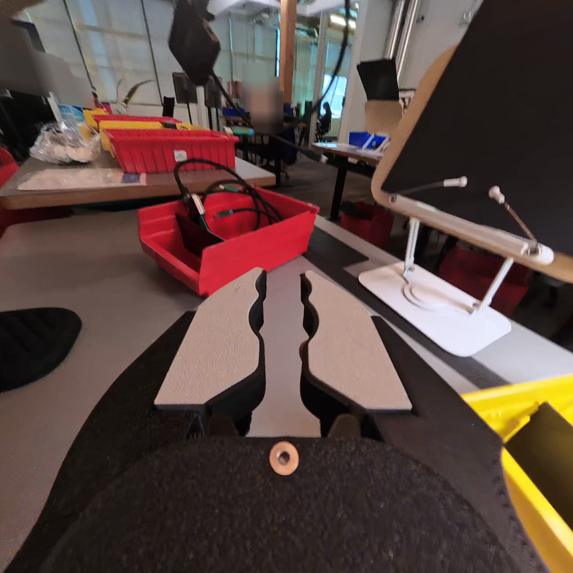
Query: Say whether the surface at (309, 27) sits closer to the lens than the surface at (206, 94) does.
1. No
2. Yes
Result: 1
Query: Estimate depth: the surface at (416, 30).
1. 1.91 metres
2. 3.86 metres
Result: 2
Query: Which one's nearer, the surface at (263, 248) or the surface at (97, 147)?
1. the surface at (263, 248)
2. the surface at (97, 147)
Result: 1
Query: At what distance from the camera does the surface at (6, 104) appear?
1. 1.15 metres
2. 1.96 metres
3. 3.34 metres
Result: 2
Query: distance from camera to the surface at (437, 308)?
1. 0.42 metres
2. 0.72 metres
3. 1.23 metres
Result: 1
Query: Kindly provide the distance between the surface at (97, 147) and the surface at (6, 104).
1. 1.41 metres
2. 4.15 metres
3. 2.02 metres
4. 2.89 metres
Result: 3
